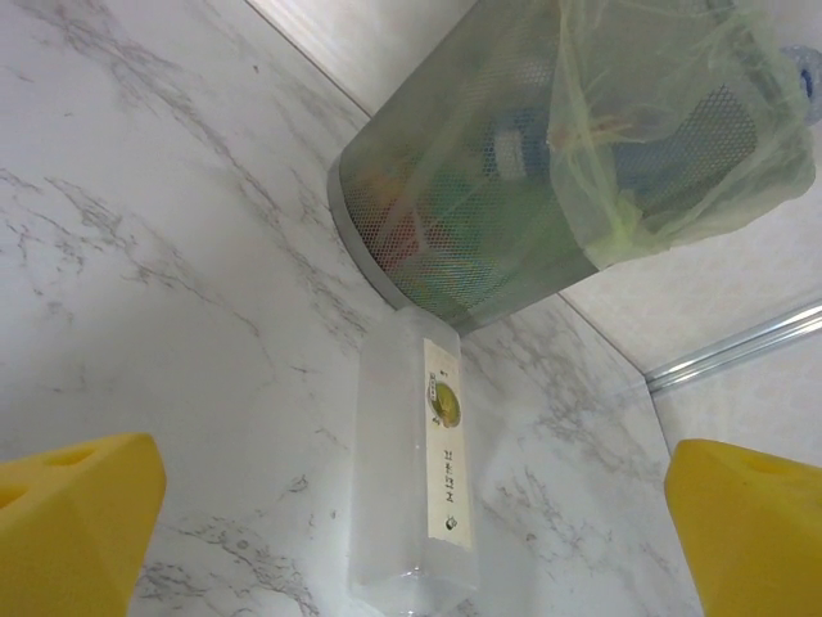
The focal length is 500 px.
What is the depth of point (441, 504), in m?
0.26
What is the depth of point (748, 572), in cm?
7.5
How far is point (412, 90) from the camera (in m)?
0.38
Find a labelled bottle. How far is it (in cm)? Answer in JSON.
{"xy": [412, 526], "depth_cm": 24.8}
